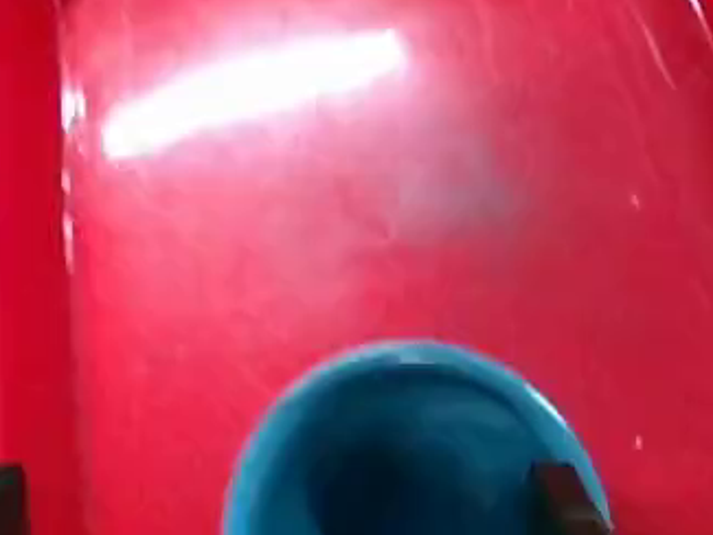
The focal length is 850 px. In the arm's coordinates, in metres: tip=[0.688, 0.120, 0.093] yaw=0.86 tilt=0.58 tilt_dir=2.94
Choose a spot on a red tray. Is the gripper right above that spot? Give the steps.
Red tray: pixel (284, 169)
Spot straight below the gripper: (384, 482)
Offset right in the picture ≈ -0.033 m
Offset up in the picture ≈ 0.097 m
Picture right, in the arm's axes = (cos(yaw), sin(yaw)) = (cos(0.86), sin(0.86)) = (0.652, 0.758)
Picture up, in the arm's axes = (-sin(yaw), cos(yaw)) = (-0.758, 0.652)
Move = offset right * picture right + offset up * picture up = -0.033 * (0.652, 0.758) + 0.097 * (-0.758, 0.652) = (-0.095, 0.038) m
Goal = tip + move = (0.688, 0.120) + (-0.095, 0.038) = (0.593, 0.158) m
Length of the move = sqrt((-0.095)^2 + 0.038^2) = 0.102 m
Lined up (within 0.02 m)? 0.102 >= 0.02, so no
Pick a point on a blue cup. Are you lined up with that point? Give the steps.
Blue cup: pixel (395, 531)
Spot straight below the gripper: (384, 482)
Offset right in the picture ≈ 0.001 m
Offset up in the picture ≈ -0.012 m
Picture right, in the arm's axes = (cos(yaw), sin(yaw)) = (cos(0.86), sin(0.86)) = (0.652, 0.758)
Picture up, in the arm's axes = (-sin(yaw), cos(yaw)) = (-0.758, 0.652)
Move = offset right * picture right + offset up * picture up = 0.001 * (0.652, 0.758) + (-0.012) * (-0.758, 0.652) = (0.010, -0.007) m
Goal = tip + move = (0.688, 0.120) + (0.010, -0.007) = (0.698, 0.113) m
Length of the move = sqrt(0.010^2 + (-0.007)^2) = 0.012 m
Lined up (within 0.02 m)? 0.012 < 0.02, so yes
